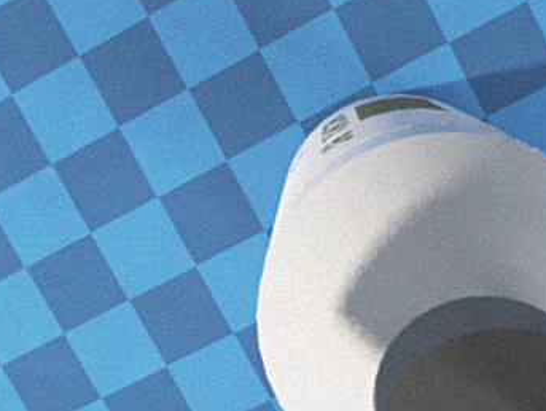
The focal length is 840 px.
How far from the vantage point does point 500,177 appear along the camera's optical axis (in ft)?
0.45

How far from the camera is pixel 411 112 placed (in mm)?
185

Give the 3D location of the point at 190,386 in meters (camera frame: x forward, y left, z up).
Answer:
(0.267, 0.026, -0.057)

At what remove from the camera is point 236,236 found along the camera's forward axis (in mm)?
257

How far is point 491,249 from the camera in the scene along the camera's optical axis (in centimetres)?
12.5

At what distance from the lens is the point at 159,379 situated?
268 mm

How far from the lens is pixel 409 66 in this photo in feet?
0.80

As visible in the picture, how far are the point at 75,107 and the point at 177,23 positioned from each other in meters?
0.04

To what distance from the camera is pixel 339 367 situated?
0.428 feet

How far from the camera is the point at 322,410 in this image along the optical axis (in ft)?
0.46

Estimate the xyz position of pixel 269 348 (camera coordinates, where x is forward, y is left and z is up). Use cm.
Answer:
(14.9, 0.1, -2.5)
